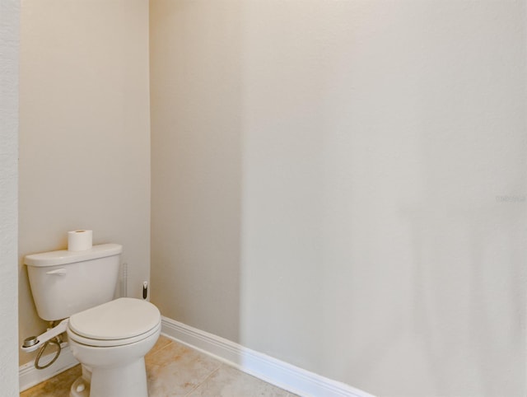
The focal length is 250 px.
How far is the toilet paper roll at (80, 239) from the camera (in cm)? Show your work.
Edges: (67, 240), (92, 240)
True span ≈ 13.2 cm
Span in the image = 92 - 67 = 25 px
Distance = focal length · true span / span in the image = 250 · 13.2 / 25 = 132.0 cm
